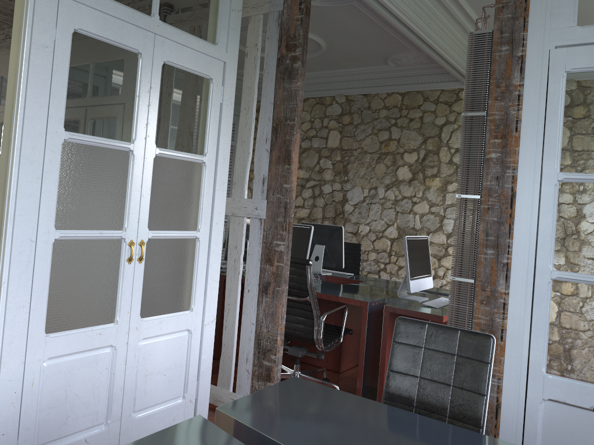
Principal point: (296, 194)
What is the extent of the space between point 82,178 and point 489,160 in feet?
6.16

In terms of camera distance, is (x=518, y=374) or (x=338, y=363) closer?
(x=518, y=374)

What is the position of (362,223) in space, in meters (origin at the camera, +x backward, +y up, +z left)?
(-6.05, -0.36, -0.77)

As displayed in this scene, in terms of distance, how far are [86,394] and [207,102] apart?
1.63 m

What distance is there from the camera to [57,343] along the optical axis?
7.35 feet

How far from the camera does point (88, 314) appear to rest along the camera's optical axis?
238cm

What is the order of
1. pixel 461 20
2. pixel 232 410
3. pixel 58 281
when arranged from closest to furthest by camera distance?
1. pixel 232 410
2. pixel 58 281
3. pixel 461 20

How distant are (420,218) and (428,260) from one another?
1.60 metres

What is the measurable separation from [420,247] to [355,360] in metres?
1.26

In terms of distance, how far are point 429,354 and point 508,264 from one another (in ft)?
1.84

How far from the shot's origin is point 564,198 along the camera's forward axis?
2.24 metres

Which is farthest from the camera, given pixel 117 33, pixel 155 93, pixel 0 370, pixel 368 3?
pixel 368 3

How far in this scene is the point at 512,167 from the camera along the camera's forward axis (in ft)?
7.73

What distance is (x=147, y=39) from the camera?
2.55 meters

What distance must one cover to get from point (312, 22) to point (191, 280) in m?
2.68

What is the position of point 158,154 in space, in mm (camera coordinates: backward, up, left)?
(-2666, 202, 718)

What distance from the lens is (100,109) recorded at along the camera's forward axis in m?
2.37

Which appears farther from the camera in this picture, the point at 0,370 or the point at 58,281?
the point at 58,281

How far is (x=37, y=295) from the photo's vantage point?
216cm

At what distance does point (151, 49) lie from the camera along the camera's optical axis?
257 centimetres

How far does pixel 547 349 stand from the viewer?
2.24 m

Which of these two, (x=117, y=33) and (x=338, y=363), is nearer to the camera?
(x=117, y=33)

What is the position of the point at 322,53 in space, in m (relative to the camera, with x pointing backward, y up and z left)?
(-5.41, 1.48, -0.27)
